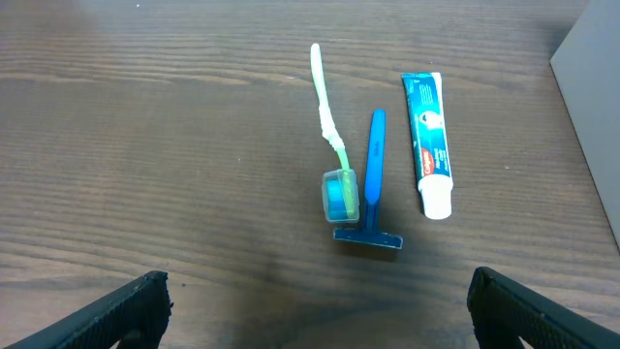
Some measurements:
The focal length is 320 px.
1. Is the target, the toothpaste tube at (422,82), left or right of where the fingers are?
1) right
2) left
1)
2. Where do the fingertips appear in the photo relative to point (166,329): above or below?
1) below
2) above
2)
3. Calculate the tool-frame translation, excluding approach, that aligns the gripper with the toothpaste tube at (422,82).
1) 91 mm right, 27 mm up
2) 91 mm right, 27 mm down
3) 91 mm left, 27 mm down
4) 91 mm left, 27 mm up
1)
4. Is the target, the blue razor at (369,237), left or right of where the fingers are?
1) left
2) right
2)
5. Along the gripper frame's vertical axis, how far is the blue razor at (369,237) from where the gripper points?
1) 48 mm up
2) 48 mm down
2)
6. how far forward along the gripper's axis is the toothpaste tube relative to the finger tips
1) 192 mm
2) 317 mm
1)
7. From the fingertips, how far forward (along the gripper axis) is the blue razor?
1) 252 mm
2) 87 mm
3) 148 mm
2)
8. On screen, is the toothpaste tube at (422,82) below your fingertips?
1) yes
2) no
2)
